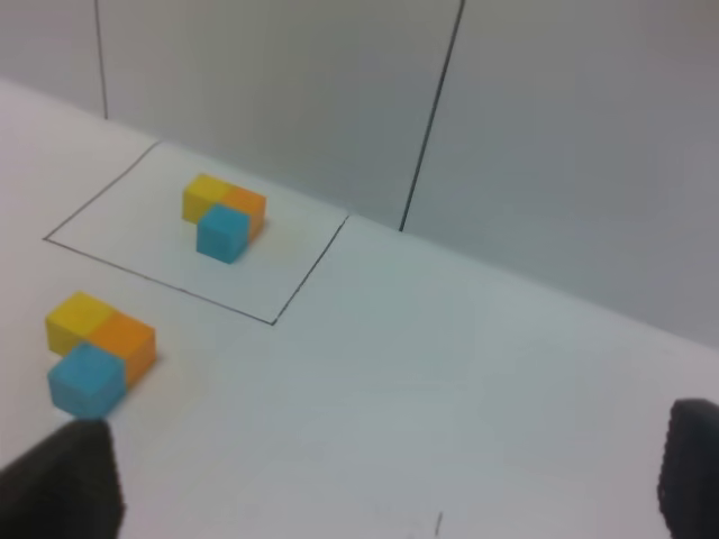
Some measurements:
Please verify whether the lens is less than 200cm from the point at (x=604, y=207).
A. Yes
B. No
A
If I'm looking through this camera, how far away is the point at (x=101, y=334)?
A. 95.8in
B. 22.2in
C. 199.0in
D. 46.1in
B
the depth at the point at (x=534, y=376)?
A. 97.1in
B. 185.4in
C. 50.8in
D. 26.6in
D
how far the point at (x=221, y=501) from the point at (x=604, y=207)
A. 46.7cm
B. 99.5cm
A
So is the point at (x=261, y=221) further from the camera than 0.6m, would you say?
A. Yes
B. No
A
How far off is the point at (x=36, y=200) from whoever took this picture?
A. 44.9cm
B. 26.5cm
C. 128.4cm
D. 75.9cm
D
